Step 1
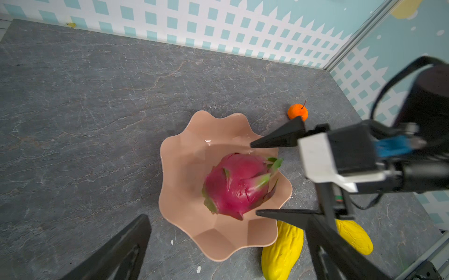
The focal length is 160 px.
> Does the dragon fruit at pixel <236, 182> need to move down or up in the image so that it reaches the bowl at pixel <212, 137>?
up
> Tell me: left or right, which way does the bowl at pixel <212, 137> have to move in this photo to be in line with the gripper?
right
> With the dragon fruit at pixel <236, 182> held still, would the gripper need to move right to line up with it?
yes
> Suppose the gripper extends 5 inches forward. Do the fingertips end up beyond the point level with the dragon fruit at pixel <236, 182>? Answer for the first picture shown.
yes
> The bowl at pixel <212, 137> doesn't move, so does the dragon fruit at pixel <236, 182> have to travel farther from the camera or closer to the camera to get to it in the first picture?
farther
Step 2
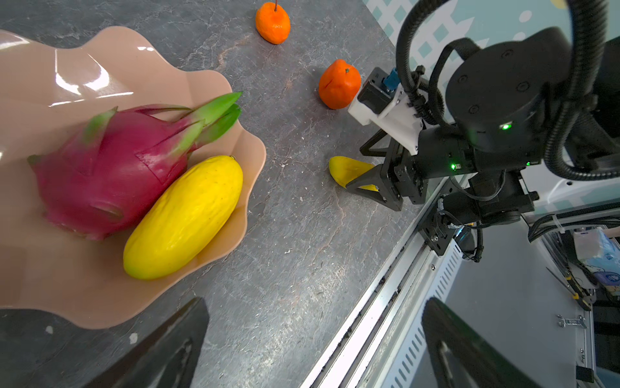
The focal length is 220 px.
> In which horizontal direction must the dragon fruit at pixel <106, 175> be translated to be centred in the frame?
right
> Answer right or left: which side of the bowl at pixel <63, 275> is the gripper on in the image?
right
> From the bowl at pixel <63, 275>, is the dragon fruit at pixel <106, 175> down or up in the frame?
up
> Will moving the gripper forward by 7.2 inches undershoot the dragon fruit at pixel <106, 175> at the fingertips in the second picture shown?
no
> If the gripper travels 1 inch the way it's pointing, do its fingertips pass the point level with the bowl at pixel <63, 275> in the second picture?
no
